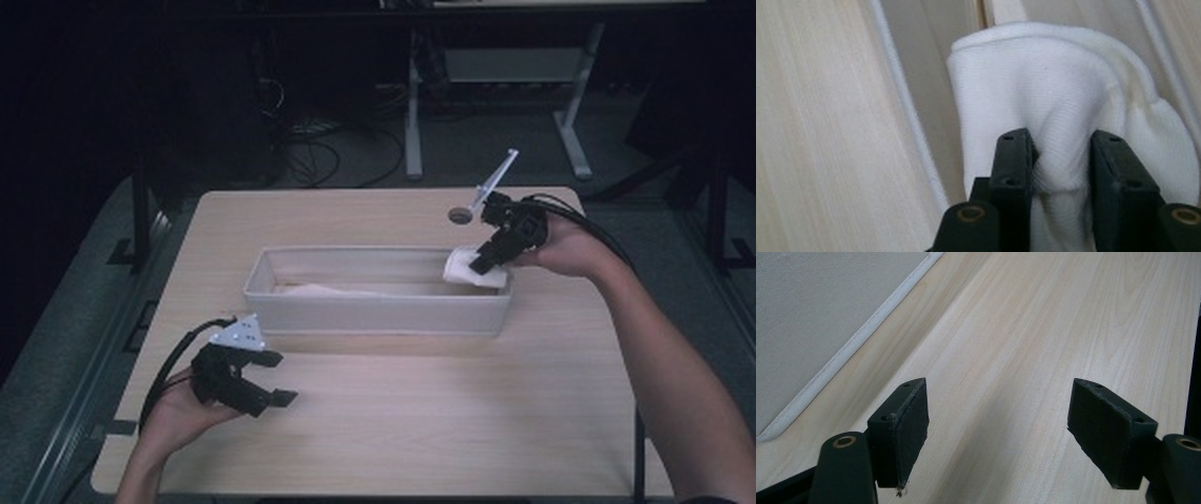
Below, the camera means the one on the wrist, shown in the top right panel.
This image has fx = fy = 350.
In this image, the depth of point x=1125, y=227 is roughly 69 mm.
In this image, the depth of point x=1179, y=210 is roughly 65 mm.
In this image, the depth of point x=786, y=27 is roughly 273 mm.
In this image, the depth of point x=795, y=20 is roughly 272 mm.
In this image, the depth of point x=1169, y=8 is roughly 226 mm.
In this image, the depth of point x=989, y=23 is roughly 238 mm.
